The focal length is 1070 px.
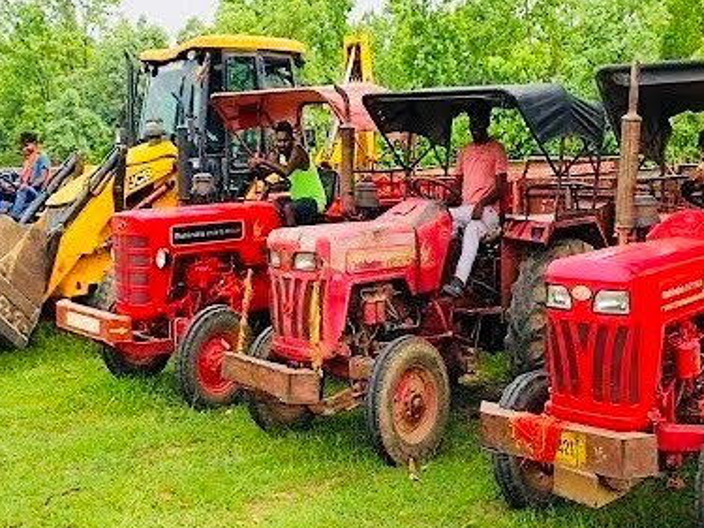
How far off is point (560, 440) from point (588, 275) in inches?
30.3

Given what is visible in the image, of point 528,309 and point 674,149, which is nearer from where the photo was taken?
point 528,309

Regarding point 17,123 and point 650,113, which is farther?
point 17,123

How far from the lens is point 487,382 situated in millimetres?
8352

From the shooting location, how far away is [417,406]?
6548mm

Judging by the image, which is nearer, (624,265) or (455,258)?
(624,265)

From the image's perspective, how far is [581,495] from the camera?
16.0 feet

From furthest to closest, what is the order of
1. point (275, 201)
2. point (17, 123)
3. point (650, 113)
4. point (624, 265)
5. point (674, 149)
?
point (17, 123) → point (674, 149) → point (275, 201) → point (650, 113) → point (624, 265)

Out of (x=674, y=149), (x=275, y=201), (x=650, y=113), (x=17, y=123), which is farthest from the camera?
(x=17, y=123)

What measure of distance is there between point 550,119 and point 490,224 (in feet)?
2.70

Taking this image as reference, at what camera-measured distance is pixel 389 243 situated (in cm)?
683

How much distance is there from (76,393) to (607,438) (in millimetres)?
4777

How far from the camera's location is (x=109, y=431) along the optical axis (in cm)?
724

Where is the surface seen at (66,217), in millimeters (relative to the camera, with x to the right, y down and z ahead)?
(-2546, -418, 9563)

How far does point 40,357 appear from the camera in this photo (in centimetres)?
943

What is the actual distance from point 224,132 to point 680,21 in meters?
8.33

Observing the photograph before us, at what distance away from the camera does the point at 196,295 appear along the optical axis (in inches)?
322

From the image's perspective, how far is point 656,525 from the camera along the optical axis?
537 centimetres

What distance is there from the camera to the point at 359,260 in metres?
6.61

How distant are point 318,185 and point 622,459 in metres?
4.38

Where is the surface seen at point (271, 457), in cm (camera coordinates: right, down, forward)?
(-50, 120, 663)

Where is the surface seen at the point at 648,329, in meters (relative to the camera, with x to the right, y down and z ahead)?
(1.35, 0.30, 4.90)

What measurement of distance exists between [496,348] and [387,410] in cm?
178
